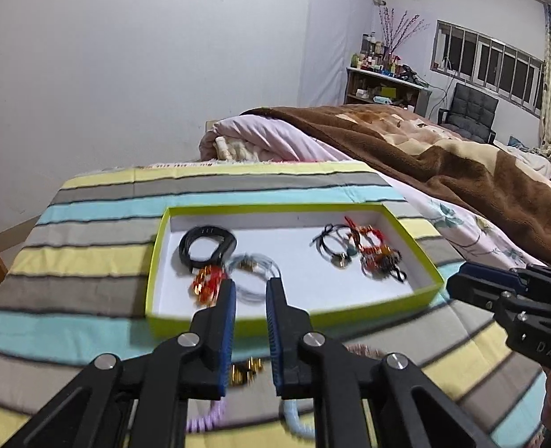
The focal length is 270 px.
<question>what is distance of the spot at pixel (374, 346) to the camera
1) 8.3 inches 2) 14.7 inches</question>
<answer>1)</answer>
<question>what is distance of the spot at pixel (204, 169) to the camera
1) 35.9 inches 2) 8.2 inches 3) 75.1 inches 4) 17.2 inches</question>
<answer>4)</answer>
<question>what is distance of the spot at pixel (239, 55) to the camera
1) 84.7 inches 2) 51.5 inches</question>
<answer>2)</answer>
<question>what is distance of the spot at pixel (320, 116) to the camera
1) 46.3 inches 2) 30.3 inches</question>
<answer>2)</answer>
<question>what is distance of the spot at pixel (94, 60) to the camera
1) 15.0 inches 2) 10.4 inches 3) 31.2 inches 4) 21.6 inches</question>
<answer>3)</answer>
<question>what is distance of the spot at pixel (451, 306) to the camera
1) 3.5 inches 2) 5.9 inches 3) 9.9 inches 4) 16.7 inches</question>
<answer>3)</answer>
